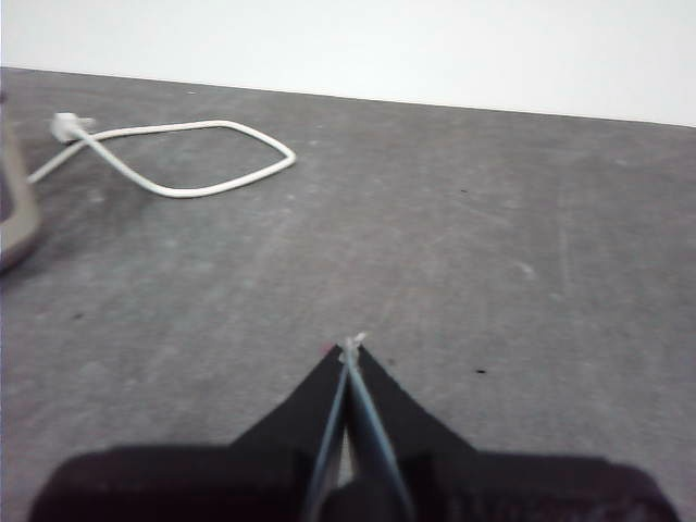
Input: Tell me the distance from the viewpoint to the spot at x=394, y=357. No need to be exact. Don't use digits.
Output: Twenty-nine centimetres
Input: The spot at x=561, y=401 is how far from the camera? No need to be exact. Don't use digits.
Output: Twenty-seven centimetres
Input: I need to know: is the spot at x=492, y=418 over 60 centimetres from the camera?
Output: No
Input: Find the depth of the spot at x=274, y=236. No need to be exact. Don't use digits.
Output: Forty centimetres
